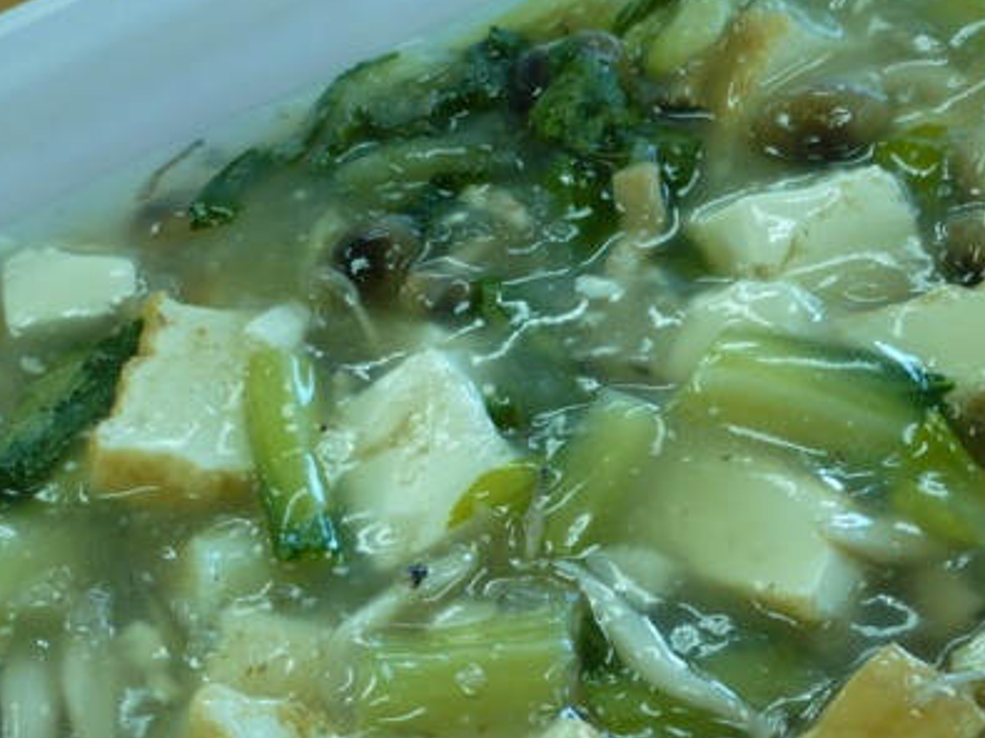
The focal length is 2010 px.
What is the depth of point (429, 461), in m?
0.382
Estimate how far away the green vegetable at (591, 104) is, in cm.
40.4
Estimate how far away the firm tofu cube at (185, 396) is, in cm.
44.3
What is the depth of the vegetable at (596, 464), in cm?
39.0
